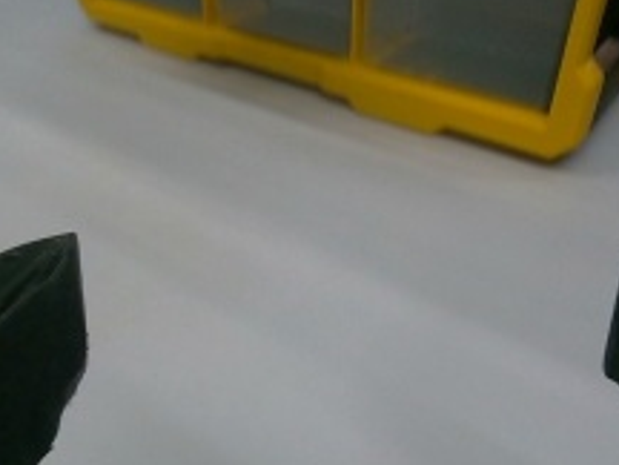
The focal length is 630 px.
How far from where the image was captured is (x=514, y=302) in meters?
0.25

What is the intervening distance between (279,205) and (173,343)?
98 mm

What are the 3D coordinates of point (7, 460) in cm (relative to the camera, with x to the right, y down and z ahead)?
(-3.5, 2.6, 7.0)

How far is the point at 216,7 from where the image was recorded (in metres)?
0.42

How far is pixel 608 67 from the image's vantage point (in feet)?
1.03

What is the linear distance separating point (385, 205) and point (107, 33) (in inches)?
12.29

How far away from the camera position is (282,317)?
0.25 metres

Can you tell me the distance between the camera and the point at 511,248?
28.1 cm

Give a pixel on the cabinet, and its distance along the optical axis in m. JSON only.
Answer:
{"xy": [480, 93], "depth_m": 0.341}

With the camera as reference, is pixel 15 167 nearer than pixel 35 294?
No

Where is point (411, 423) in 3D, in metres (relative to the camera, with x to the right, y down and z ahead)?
(0.034, 0.063, 0.209)

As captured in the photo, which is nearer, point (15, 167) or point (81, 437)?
point (81, 437)

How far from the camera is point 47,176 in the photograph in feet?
1.08

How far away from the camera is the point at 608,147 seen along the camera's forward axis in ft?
1.15

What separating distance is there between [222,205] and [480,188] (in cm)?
13.0

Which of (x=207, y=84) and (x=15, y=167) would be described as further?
(x=207, y=84)

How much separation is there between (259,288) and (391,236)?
2.66 inches

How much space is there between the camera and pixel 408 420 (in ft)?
0.69
